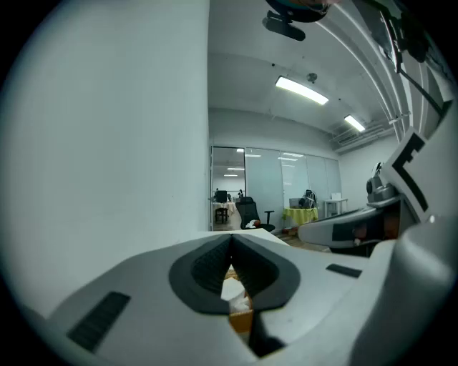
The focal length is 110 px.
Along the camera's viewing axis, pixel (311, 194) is 2.04 m out.
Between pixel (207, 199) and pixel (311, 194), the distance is 2.21 m.
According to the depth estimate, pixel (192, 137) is 0.69 m from the camera.
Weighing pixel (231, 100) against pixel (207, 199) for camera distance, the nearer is pixel (207, 199).
